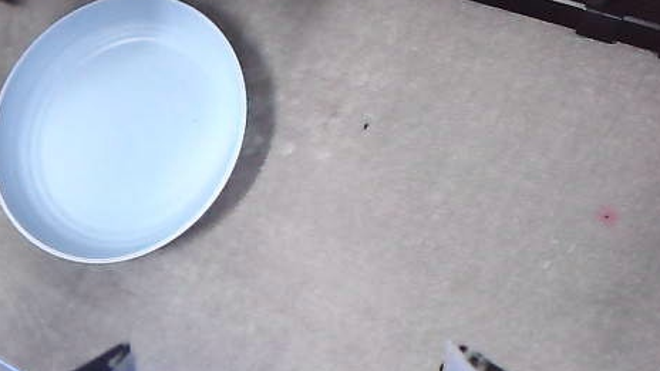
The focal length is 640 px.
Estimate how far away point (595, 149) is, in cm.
39.3
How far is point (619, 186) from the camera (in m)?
0.385
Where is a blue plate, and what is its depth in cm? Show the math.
Position in the image: (120, 127)
Edges: (17, 228), (218, 27)
Span in the image = √((218 − 17)² + (228 − 27)²) = 284 px
Actual span ≈ 20.0 cm
Depth = focal length × actual span ÷ span in the image = 640 × 20.0 ÷ 284 = 45.1 cm
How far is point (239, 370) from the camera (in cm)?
41.9
